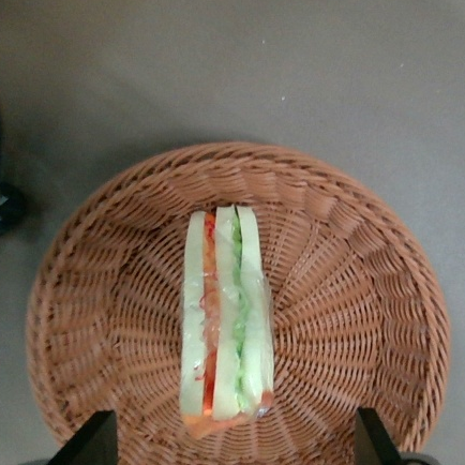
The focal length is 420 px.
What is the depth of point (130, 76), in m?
0.306
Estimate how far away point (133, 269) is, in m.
0.315
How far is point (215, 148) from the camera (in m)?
0.263
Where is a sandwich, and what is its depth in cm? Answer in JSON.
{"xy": [227, 325], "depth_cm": 23.6}
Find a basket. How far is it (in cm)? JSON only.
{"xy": [379, 310], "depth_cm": 32.2}
